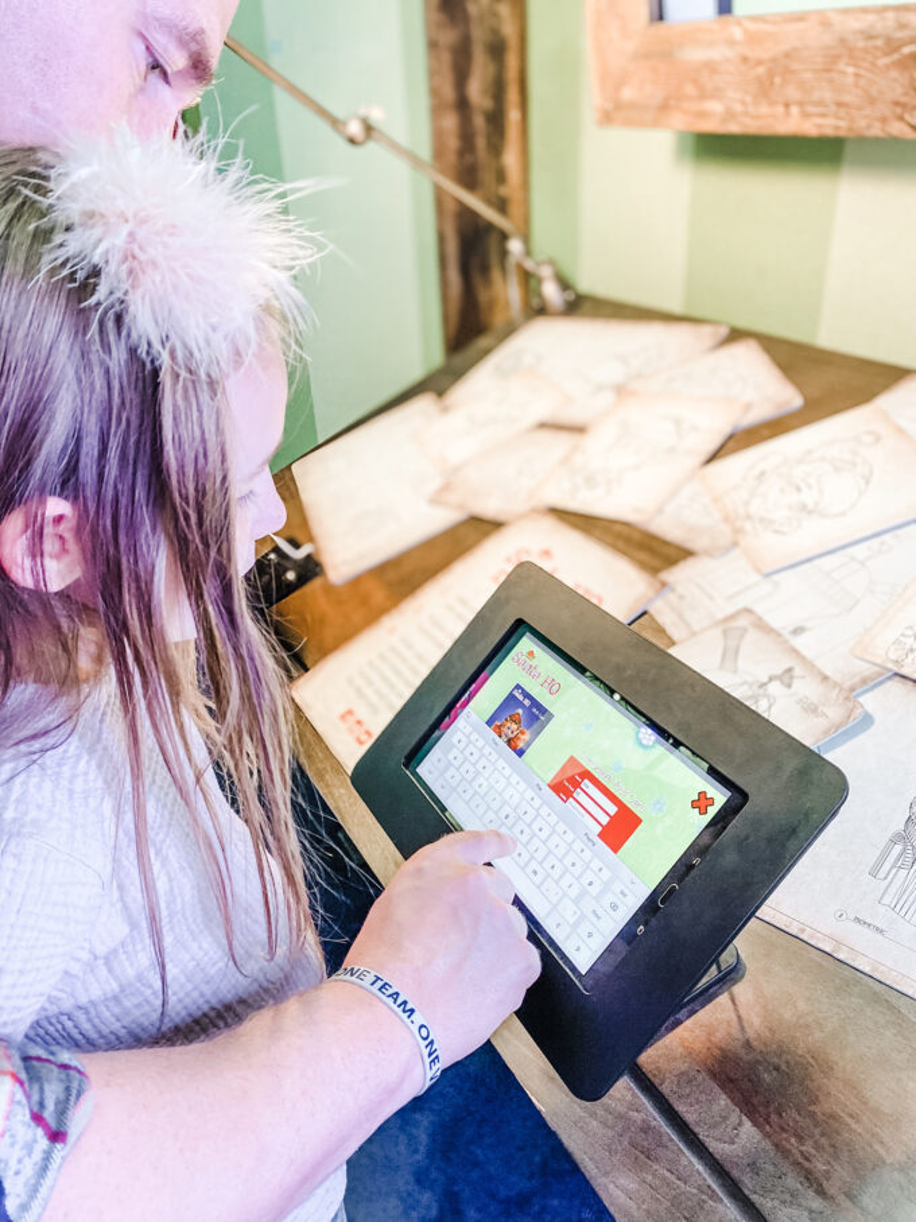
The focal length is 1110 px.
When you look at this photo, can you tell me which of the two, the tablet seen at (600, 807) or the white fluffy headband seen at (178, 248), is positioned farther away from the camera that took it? tablet
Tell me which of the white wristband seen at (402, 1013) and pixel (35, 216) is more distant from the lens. white wristband seen at (402, 1013)
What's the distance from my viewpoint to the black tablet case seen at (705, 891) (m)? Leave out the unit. 0.549
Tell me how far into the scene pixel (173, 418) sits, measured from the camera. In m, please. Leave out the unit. 0.530
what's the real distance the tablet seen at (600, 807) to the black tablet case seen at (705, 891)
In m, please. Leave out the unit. 0.079
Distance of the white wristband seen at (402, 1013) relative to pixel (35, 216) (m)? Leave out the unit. 0.434
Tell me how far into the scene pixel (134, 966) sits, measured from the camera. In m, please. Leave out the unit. 0.608
